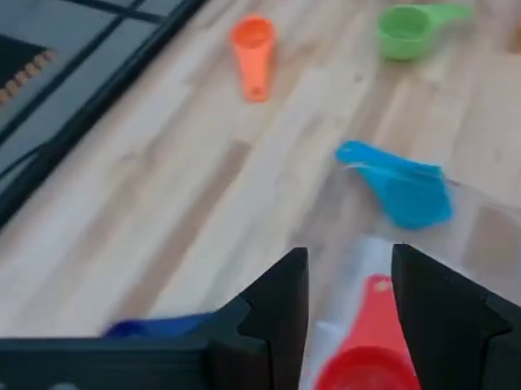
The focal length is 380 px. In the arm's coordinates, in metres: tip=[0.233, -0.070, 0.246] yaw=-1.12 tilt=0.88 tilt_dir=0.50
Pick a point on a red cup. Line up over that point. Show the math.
Red cup: pixel (369, 376)
Where the gripper would land: (344, 366)
Error right in the picture ≈ 0.021 m
Error up in the picture ≈ -0.007 m
Picture right, in the arm's axes = (cos(yaw), sin(yaw)) = (cos(-1.12), sin(-1.12)) = (0.436, -0.900)
Picture up, in the arm's axes = (-sin(yaw), cos(yaw)) = (0.900, 0.436)
Move = error right · picture right + error up · picture up = 0.021 · (0.436, -0.900) + (-0.007) · (0.900, 0.436) = (0.003, -0.022) m
Target = tip + move = (0.233, -0.070) + (0.003, -0.022) = (0.236, -0.092) m
Distance to move = √(0.003² + (-0.022)²) = 0.022 m
Already lined up (within 0.02 m)? 0.022 ≥ 0.02, so no
